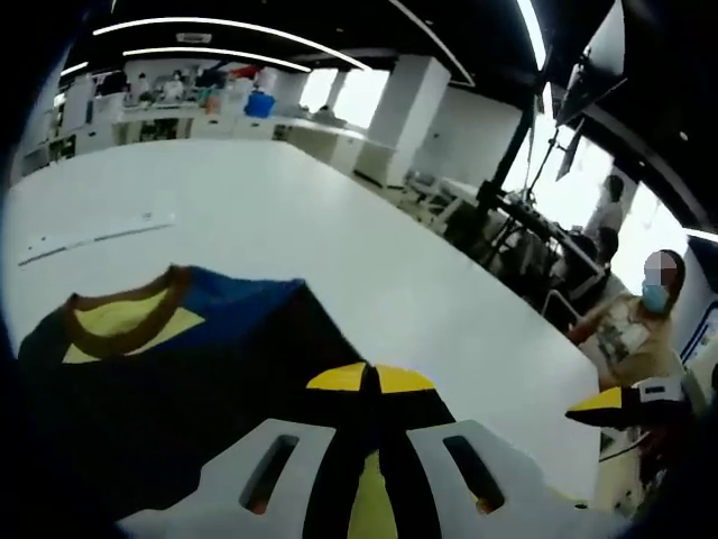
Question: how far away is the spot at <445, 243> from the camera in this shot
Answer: Depth: 0.46 m.

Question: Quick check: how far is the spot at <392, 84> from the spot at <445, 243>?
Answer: Around 4.16 m.

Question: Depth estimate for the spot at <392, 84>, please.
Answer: Roughly 3.25 m.

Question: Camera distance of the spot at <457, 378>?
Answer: Approximately 0.18 m.

